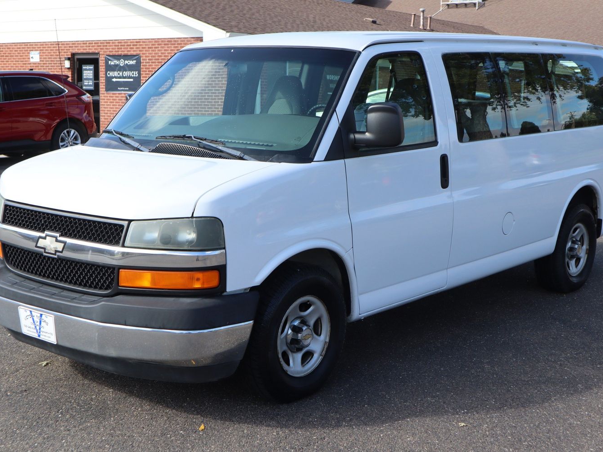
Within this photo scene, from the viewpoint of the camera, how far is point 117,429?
12.3 feet

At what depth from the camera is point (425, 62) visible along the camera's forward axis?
188 inches

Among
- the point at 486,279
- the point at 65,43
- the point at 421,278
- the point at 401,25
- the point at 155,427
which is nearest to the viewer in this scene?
the point at 155,427

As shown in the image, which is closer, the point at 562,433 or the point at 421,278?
the point at 562,433

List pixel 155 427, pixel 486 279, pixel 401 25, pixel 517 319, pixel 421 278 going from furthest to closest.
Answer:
pixel 401 25 > pixel 486 279 > pixel 517 319 > pixel 421 278 > pixel 155 427

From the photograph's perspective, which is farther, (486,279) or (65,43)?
(65,43)

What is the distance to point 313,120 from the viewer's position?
420 centimetres

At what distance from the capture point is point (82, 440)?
3625 millimetres

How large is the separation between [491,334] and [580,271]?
5.60ft

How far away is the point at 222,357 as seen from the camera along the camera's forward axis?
3.63m

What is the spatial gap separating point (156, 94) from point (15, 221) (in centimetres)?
141

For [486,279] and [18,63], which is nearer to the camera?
[486,279]

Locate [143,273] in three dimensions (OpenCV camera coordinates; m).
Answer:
(-0.76, 0.23, 3.53)

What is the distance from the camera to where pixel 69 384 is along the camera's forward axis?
14.0ft

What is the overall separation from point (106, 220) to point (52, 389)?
4.15 feet

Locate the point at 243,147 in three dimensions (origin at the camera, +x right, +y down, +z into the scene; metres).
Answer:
(-0.33, -0.45, 4.16)

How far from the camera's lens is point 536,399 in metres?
4.23

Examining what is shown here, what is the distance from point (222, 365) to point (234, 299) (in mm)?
353

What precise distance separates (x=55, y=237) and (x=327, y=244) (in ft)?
4.68

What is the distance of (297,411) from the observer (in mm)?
4016

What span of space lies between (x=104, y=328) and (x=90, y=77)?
17943 millimetres

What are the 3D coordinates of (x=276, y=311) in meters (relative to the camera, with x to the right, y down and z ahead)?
(-0.13, 0.44, 3.78)

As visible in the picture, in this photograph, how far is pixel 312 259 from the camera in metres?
4.23
